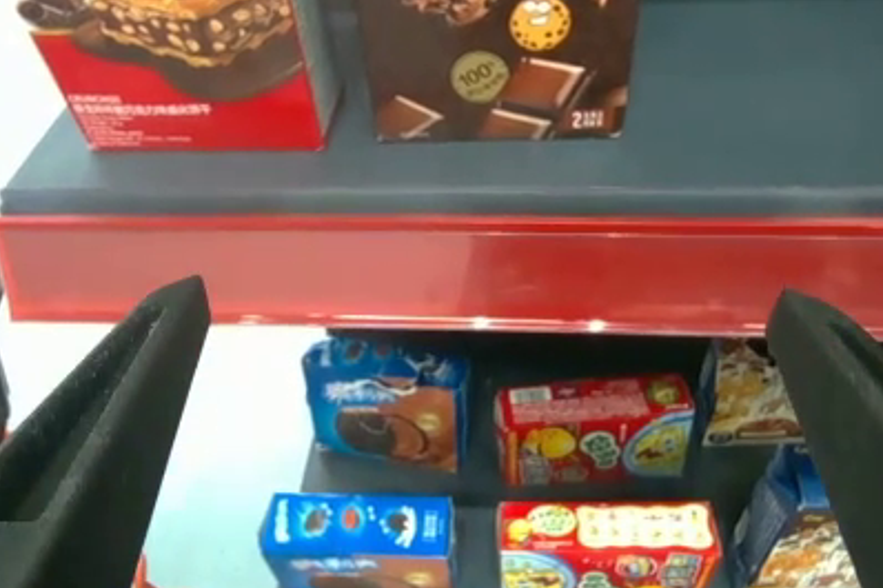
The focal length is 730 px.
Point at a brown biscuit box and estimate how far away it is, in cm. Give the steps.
Pixel: (498, 18)
Endpoints: (364, 42), (633, 42)
Apparent size = 633 - 364 = 269 px
Actual size ≈ 8.8 cm
Depth = focal length × actual size / apparent size = 730 × 8.8 / 269 = 23.9 cm
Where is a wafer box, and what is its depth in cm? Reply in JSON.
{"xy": [176, 23], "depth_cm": 24.2}
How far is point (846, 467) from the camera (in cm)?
10.6
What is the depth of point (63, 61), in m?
0.26
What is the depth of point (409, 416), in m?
0.62
